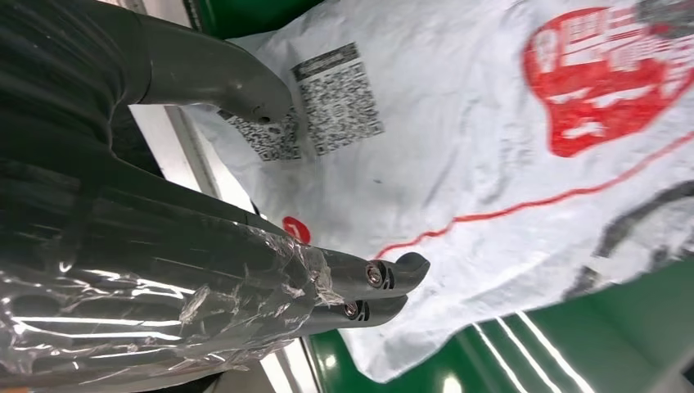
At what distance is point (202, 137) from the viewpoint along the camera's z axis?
7.23 inches

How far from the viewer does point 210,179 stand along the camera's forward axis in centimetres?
19.6
